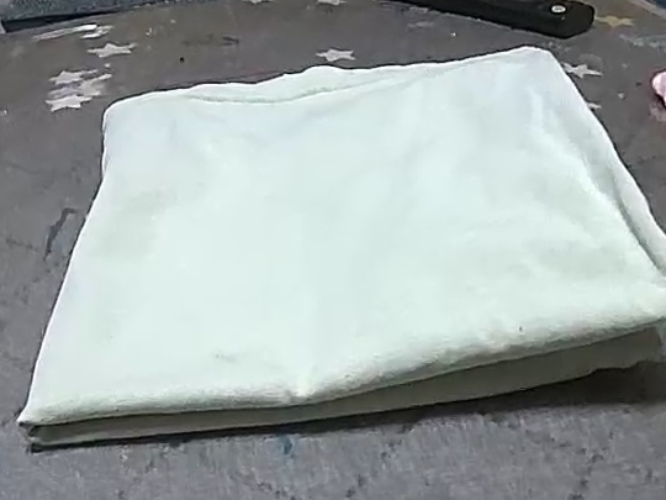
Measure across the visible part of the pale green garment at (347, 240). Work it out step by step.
Physical span ≈ 18.5 cm
Endpoints: (63, 279), (647, 200)
Span in pixels = sqrt((647 - 63)^2 + (279 - 200)^2) = 589 px
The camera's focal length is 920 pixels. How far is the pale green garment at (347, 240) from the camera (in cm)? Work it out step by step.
Depth = focal length * physical span / span in pixels = 920 * 18.5 / 589 = 28.9 cm
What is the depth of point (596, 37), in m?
0.532
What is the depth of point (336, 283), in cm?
27.5
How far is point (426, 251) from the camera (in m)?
0.270
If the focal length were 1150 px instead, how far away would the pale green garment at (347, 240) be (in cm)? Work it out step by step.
Depth = focal length * physical span / span in pixels = 1150 * 18.5 / 589 = 36.1 cm
